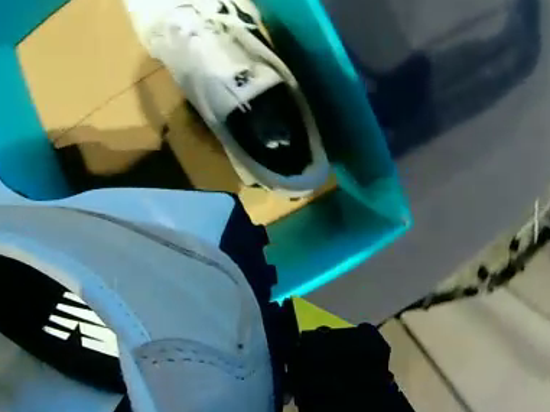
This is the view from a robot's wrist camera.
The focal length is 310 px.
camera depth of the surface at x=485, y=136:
36.6 centimeters
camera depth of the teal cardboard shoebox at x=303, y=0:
16.6 centimeters
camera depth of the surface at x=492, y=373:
82.7 centimeters
